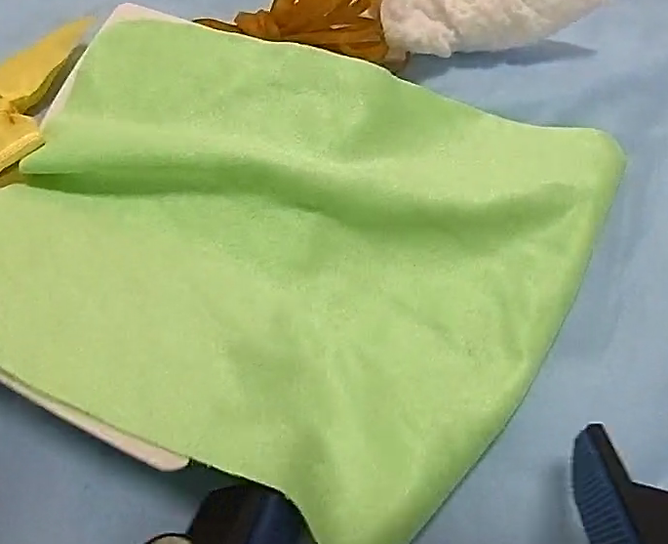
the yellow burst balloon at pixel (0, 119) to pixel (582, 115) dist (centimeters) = 18
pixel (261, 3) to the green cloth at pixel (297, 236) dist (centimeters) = 10
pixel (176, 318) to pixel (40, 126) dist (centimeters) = 8
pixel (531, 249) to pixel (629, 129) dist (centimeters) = 7
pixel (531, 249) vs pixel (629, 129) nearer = pixel (531, 249)
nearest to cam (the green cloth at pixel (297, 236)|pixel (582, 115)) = green cloth at pixel (297, 236)
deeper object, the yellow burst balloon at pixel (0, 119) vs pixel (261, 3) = pixel (261, 3)
